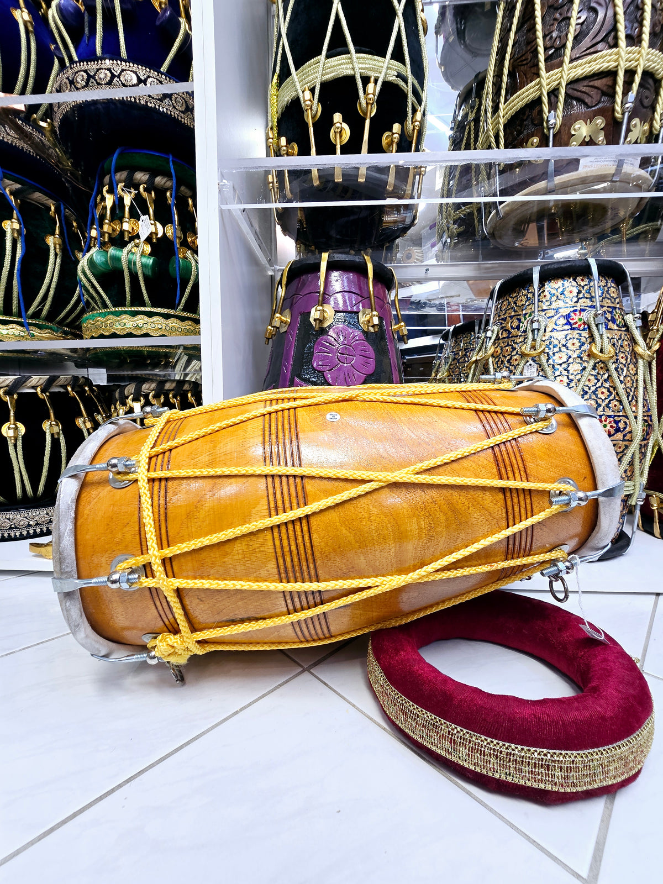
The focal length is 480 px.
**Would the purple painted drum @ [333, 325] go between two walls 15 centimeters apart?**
No.

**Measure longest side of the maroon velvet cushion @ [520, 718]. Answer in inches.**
8.8 inches.

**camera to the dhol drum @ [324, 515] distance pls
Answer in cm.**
39.9 centimeters.

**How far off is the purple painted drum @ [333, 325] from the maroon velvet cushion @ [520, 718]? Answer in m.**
0.532 meters.

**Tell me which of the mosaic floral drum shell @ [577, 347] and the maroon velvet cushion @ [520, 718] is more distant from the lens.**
The mosaic floral drum shell.

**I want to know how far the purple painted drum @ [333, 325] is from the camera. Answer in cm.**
70.0 centimeters.

